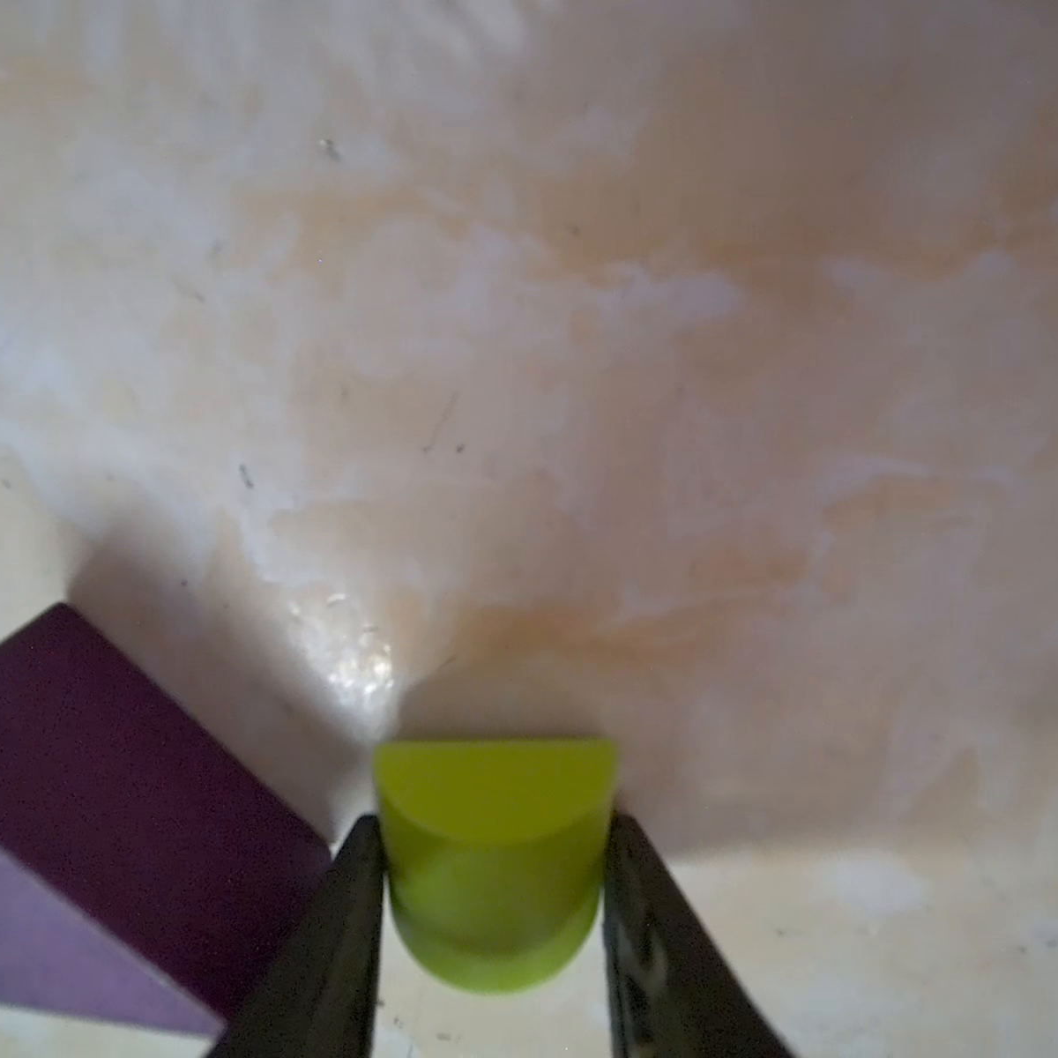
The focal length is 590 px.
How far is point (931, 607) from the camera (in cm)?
8.1
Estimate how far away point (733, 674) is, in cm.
8.7
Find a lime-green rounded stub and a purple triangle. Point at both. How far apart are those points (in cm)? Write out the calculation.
Lime-green rounded stub: at (496, 813), depth: about 8.4 cm
Purple triangle: at (120, 872), depth: about 7.6 cm
Offset across the image: about 4.8 cm
Depth offset = 8.4 - 7.6 = 0.8 cm
Total distance = sqrt(offset across the image^2 + depth offset^2) = sqrt(4.8^2 + 0.8^2) = 4.9 cm
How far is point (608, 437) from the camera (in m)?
0.077
